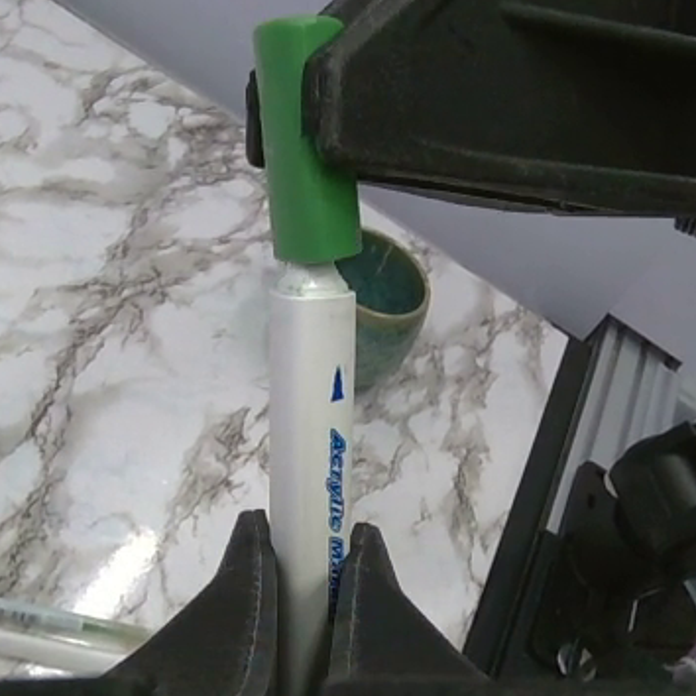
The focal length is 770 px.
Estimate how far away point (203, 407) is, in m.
0.529
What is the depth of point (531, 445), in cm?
64.4
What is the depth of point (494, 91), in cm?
10.6
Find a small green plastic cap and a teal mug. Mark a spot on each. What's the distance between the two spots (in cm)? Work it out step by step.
Small green plastic cap: at (313, 207), depth ≈ 10.1 cm
Teal mug: at (388, 282), depth ≈ 58.9 cm
Offset across the image ≈ 9.6 cm
Depth offset = 58.9 − 10.1 = 48.8 cm
Total distance = √(offset across the image² + depth offset²) = √(9.6² + 48.8²) = 49.7 cm
